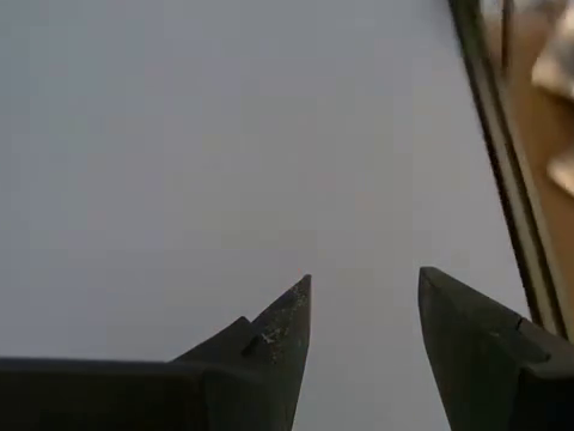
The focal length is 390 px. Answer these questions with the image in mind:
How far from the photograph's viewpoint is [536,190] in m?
0.21

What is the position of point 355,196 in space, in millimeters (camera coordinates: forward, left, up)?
(198, -36, 10)

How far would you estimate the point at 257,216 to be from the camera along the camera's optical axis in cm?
18.7

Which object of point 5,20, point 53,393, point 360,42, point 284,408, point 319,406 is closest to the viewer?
point 53,393

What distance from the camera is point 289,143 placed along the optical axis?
201 mm

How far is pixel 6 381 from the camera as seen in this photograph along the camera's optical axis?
1.48 inches

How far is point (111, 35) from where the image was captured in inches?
7.89

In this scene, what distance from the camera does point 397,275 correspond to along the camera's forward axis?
189 mm

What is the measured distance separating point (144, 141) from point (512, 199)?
20.0 centimetres

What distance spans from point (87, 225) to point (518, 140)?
0.24 meters

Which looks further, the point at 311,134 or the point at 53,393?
the point at 311,134

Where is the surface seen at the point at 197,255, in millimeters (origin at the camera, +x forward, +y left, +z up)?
(177, 39, -18)

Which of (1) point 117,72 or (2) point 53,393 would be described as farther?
(1) point 117,72

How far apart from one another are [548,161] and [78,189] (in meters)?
0.26

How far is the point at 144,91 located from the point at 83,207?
0.06 meters

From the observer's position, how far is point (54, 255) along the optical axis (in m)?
0.17

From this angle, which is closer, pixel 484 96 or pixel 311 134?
pixel 311 134

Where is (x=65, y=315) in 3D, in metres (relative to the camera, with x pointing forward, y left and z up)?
(0.161, 0.088, -0.040)

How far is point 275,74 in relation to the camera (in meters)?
0.21

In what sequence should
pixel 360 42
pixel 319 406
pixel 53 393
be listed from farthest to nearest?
pixel 360 42 → pixel 319 406 → pixel 53 393

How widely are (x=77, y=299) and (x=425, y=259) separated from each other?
0.16 metres

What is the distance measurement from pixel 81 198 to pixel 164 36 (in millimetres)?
93

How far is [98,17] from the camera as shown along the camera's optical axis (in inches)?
7.94
